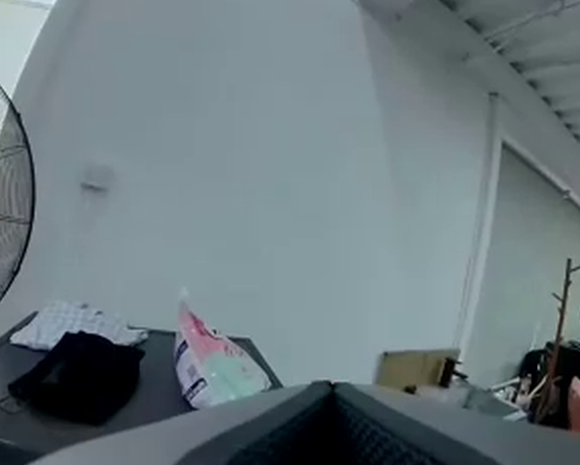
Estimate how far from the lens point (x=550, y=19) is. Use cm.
109.0cm
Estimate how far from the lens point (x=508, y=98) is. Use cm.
170.0cm
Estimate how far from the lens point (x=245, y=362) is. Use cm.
51.8cm
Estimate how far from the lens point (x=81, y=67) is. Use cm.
88.8cm
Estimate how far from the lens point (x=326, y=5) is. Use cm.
119.3cm
